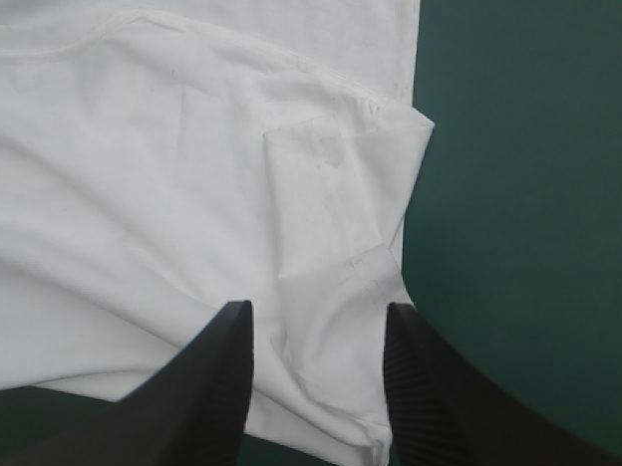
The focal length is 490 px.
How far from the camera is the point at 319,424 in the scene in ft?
0.891

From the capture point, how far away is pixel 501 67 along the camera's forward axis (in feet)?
0.953

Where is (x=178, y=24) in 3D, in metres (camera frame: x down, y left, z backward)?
(-0.138, 0.087, -0.320)

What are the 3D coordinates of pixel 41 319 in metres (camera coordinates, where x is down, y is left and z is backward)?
(0.057, 0.178, -0.332)

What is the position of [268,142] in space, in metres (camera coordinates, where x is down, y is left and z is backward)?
(-0.057, 0.027, -0.309)

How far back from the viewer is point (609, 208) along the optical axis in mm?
281

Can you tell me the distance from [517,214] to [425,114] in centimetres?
8.1

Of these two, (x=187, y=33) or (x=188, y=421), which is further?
(x=187, y=33)

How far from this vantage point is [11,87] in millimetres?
340

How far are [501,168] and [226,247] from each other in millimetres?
175

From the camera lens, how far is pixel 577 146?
0.931 ft

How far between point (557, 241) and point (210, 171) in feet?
0.703

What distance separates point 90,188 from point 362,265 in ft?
0.615

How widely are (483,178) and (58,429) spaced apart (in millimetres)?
319

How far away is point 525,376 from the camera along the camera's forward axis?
0.289m

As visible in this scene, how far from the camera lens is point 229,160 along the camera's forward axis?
0.316 m

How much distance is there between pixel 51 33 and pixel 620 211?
1.244 ft

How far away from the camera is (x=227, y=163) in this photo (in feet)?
1.039

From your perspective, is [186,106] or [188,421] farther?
[186,106]

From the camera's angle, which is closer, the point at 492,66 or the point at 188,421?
the point at 188,421

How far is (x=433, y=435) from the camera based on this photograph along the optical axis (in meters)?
0.082
